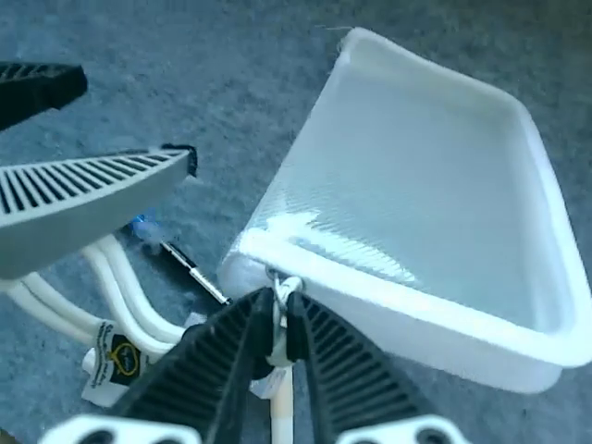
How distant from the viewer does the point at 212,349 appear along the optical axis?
9.7 centimetres

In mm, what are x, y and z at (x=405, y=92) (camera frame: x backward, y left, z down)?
(-285, -67, -89)

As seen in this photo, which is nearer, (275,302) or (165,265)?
(275,302)

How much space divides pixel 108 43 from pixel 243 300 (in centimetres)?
30.2

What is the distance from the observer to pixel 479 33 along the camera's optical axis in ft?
1.064

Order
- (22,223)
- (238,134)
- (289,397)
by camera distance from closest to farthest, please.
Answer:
(22,223) → (289,397) → (238,134)

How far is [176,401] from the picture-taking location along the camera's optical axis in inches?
3.23

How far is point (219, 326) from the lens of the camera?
10.4 centimetres

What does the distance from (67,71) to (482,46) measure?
0.938 feet

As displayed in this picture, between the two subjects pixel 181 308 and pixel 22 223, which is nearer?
pixel 22 223

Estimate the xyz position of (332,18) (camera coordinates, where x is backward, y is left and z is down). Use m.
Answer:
(-0.335, -0.020, -0.164)

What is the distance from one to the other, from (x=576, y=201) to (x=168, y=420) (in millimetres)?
280

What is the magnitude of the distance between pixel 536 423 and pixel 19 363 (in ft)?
0.935

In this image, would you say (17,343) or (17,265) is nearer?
(17,265)

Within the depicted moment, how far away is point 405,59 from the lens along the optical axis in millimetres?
282

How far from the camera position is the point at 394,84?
0.287 m

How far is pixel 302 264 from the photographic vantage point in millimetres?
141

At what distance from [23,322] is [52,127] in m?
0.139

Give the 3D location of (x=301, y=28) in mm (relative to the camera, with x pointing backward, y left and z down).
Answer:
(-332, 5, -154)

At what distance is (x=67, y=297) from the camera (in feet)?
0.824

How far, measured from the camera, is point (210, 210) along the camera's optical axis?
272 mm

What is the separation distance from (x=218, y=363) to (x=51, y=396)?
0.632ft

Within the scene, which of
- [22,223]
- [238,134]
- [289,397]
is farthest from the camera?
[238,134]
